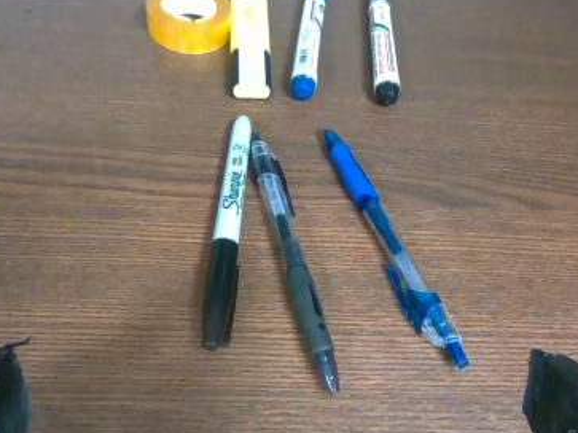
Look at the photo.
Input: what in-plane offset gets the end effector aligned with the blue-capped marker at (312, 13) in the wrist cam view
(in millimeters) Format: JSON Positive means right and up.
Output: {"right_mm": 19, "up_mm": 34}
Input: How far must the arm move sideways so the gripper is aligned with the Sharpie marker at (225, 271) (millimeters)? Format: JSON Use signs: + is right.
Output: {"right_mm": -26}
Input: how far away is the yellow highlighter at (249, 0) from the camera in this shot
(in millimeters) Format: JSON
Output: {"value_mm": 358}
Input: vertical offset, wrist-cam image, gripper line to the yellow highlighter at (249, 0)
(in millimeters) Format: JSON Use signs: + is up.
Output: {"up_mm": 42}
